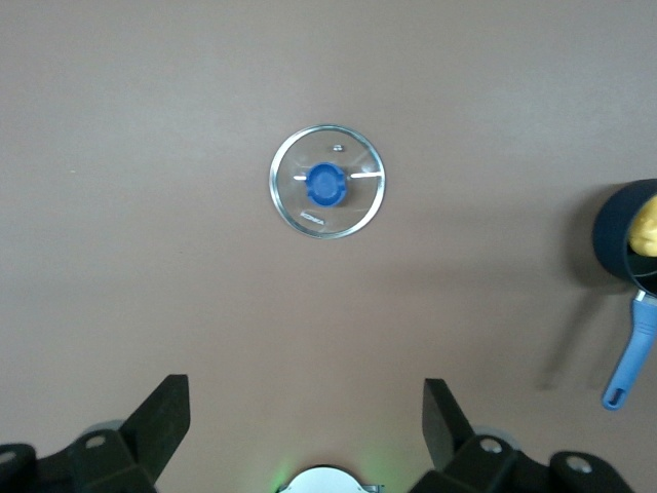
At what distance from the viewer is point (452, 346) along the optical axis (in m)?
0.662

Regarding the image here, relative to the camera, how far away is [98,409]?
0.709 meters

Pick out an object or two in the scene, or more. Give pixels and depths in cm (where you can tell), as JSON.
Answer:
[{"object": "pot", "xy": [613, 241], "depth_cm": 55.8}, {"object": "lid", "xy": [354, 200], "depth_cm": 61.5}, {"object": "potato", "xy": [647, 227]}]

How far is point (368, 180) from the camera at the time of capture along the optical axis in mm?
607

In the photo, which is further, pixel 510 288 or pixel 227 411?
pixel 227 411

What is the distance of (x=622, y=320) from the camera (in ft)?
2.111

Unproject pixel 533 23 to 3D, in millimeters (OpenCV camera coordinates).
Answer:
(284, -321, 555)

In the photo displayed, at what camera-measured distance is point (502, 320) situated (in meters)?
0.649

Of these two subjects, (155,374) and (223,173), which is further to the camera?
(155,374)

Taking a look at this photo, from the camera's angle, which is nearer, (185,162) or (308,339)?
(185,162)

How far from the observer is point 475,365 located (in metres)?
0.668

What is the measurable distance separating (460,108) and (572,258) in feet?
0.968

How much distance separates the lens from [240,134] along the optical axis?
599mm

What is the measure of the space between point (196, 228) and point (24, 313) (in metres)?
0.344

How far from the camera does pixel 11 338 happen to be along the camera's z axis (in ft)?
2.242

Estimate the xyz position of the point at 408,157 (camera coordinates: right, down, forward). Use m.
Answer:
(0.115, -0.141, 0.599)

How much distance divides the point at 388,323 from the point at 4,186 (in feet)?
2.143

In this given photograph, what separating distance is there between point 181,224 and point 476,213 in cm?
46.5
